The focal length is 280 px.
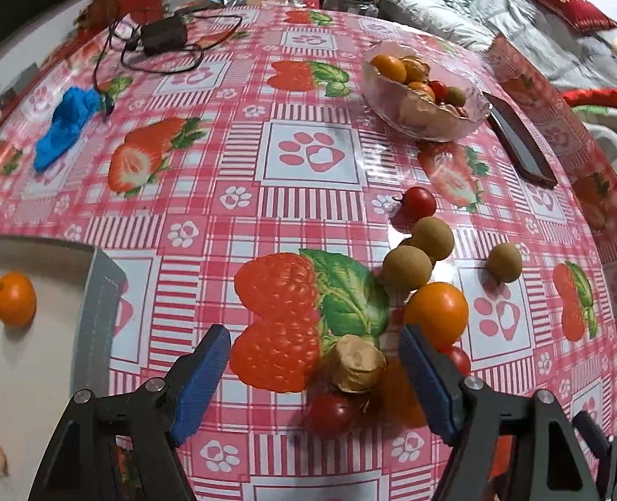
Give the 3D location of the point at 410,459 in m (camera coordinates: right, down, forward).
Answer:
(0.053, 0.109, 0.106)

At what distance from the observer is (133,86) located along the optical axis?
8.79 inches

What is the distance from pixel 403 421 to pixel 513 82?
21.84 inches

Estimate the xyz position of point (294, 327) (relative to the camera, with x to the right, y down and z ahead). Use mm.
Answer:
(-7, 39, 135)

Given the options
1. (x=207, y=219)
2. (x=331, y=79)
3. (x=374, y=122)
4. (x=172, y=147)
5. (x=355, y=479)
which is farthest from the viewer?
(x=331, y=79)

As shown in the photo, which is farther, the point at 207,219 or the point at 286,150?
the point at 286,150

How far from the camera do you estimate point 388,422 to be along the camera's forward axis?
11.6 centimetres

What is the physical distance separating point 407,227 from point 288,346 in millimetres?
104

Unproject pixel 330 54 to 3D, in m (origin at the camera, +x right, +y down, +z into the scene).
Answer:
(0.026, -0.241, 0.274)

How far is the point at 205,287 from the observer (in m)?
0.139

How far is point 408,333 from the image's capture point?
9.9 cm

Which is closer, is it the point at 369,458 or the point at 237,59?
the point at 369,458

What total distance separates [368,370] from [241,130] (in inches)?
7.28

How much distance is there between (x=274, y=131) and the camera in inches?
7.72

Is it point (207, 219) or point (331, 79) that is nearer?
point (207, 219)

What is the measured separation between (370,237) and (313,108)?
13.0 centimetres

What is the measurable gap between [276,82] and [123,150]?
15.3cm

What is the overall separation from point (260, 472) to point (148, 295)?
11.0 cm

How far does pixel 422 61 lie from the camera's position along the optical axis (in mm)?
217

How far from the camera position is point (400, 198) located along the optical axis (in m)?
0.179

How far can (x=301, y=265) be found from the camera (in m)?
0.150

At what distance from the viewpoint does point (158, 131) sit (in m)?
0.189

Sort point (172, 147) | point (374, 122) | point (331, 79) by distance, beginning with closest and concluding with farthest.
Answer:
point (172, 147)
point (374, 122)
point (331, 79)
